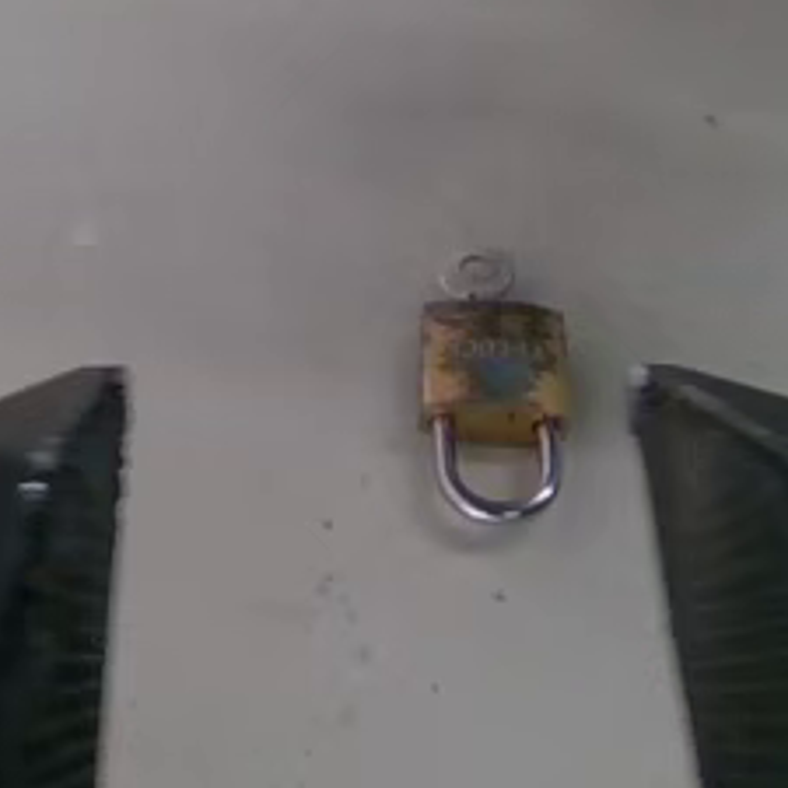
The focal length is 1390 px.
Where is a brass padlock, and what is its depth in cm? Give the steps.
Pixel: (495, 355)
Edges: (422, 388), (565, 388)
Apparent size = 565 − 422 = 143 px
Real size ≈ 2.3 cm
Distance from the camera = focal length × real size / apparent size = 1390 × 2.3 / 143 = 22.4 cm
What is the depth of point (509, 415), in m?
0.218
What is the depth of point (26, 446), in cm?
8.0
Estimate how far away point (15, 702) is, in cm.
6.6
